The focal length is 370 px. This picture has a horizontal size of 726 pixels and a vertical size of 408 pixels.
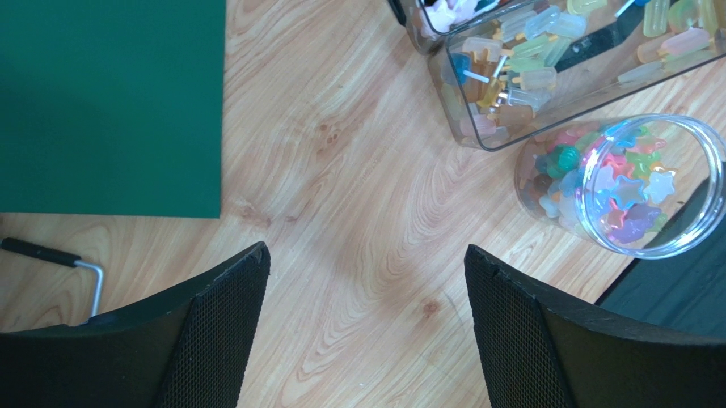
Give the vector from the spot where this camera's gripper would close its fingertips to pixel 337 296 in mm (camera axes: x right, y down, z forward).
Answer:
(-26, 58, 167)

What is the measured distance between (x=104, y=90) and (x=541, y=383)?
316 mm

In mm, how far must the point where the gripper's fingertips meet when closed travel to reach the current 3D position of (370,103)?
172

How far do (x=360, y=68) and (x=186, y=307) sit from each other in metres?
0.242

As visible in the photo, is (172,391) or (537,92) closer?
(172,391)

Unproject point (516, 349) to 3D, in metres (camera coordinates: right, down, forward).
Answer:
(0.039, 0.038, 0.097)

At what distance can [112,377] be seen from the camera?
59 mm

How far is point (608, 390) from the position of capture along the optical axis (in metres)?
0.060

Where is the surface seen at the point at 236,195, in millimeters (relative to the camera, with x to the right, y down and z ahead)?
(-107, -10, 298)

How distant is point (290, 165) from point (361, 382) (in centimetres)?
20.3

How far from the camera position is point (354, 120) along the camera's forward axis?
291mm

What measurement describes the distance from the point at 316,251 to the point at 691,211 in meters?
0.259

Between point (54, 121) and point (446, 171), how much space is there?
0.289m

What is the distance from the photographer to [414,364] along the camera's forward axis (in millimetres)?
330

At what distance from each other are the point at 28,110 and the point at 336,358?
297 mm

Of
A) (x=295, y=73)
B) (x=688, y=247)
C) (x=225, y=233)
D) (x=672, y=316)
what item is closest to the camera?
(x=688, y=247)

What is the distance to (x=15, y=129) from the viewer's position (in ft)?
0.819

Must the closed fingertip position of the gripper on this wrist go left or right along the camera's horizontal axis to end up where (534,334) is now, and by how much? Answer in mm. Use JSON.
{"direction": "right", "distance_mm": 40}

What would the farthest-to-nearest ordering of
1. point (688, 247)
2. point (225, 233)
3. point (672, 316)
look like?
point (672, 316)
point (225, 233)
point (688, 247)

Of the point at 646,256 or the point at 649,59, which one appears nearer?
the point at 646,256

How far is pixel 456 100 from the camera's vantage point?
260mm

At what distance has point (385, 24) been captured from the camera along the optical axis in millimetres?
279

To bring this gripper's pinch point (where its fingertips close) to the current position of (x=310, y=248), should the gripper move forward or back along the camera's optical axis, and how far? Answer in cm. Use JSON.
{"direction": "forward", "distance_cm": 15.9}

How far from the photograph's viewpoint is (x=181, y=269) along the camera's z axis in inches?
12.11

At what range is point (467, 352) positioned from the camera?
1.082 feet

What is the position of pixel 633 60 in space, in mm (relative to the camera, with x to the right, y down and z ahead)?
(212, -117, 290)
